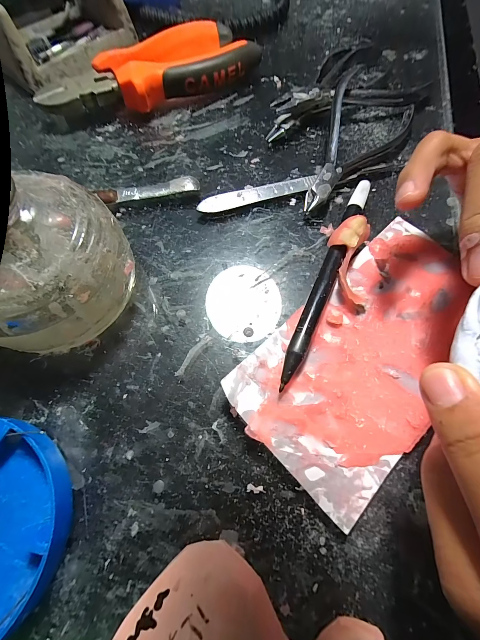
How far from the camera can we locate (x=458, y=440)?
2.61 inches

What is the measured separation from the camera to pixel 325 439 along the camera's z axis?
122 millimetres

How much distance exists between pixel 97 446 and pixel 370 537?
0.118 m

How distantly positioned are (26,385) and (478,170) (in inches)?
7.82

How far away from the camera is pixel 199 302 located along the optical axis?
15.3cm

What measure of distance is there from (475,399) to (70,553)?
0.472 feet

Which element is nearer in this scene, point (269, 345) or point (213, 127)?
point (269, 345)

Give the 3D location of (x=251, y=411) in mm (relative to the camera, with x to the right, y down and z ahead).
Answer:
(5, 39, 122)

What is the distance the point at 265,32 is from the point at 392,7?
0.138 metres

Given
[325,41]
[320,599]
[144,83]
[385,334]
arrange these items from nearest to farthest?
1. [320,599]
2. [385,334]
3. [144,83]
4. [325,41]

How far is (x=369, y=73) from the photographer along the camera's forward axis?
23.1cm

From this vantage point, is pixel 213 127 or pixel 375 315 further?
pixel 213 127

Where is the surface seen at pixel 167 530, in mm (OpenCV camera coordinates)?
(-28, 82, 112)

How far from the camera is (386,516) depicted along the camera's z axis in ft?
0.382

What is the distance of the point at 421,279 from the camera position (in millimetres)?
154

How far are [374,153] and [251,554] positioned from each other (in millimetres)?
227

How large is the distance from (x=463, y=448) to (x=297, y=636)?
0.310 ft

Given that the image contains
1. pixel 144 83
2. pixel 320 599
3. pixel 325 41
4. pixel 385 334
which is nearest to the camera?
pixel 320 599

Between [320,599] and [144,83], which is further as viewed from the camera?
[144,83]

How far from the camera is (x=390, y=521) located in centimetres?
11.6

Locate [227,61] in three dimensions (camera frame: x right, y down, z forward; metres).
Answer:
(-0.009, -0.184, 0.204)

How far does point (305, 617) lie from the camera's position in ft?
0.341

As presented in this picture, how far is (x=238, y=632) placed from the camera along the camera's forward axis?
0.314 ft
